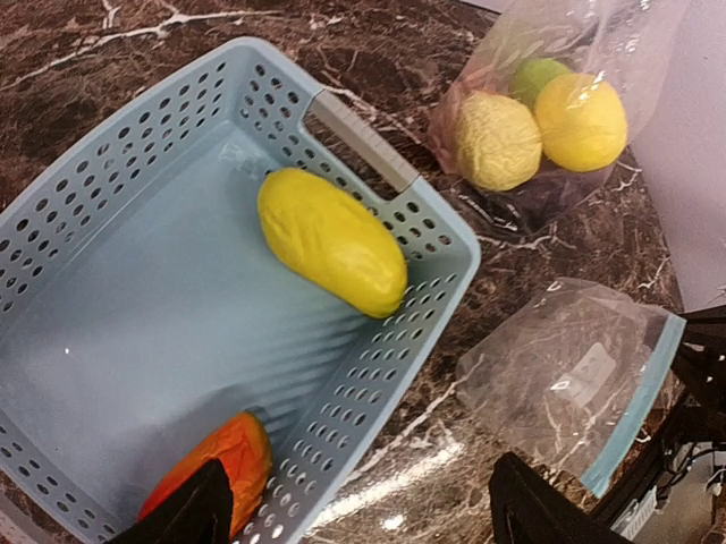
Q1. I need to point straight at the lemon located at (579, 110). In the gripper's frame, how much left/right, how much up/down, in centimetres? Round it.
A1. 15 right, 10 up

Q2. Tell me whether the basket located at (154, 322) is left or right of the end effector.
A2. left

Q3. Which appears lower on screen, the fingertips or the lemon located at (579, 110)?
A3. the fingertips

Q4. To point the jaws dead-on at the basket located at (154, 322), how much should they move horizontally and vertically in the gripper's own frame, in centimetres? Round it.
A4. 13 left, 3 down

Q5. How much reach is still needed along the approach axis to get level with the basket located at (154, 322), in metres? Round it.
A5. 0.13

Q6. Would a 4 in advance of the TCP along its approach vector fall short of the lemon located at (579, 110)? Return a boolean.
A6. true

